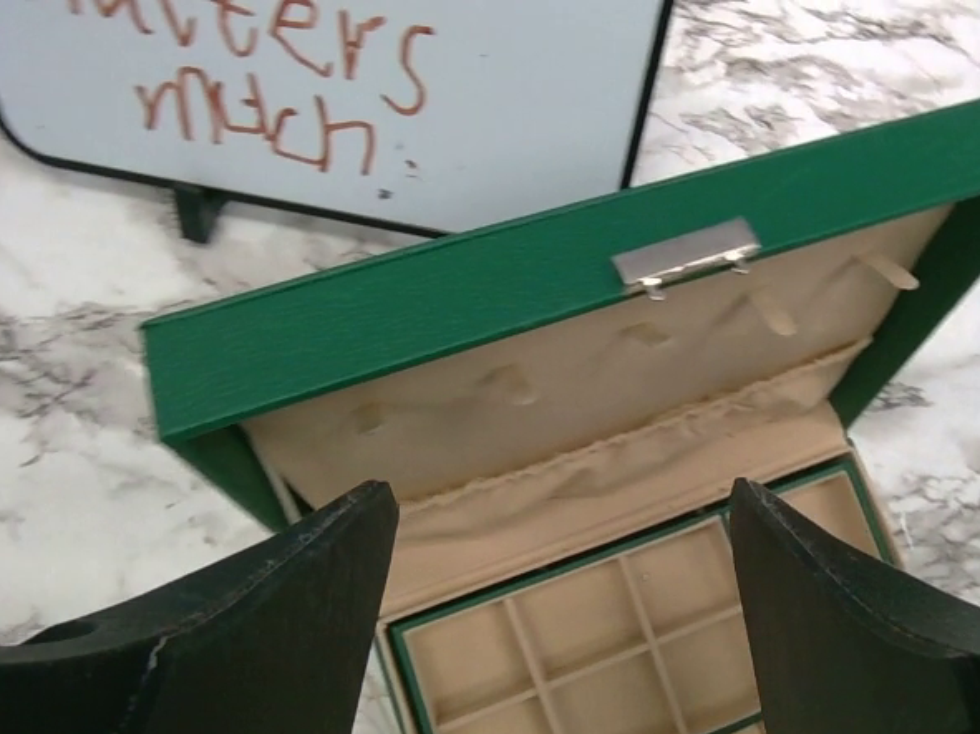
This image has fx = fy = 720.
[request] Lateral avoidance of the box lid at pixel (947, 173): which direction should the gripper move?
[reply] left
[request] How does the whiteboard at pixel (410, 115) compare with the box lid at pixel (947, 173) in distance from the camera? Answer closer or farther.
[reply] farther
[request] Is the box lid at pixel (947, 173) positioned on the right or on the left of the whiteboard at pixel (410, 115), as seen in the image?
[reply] right
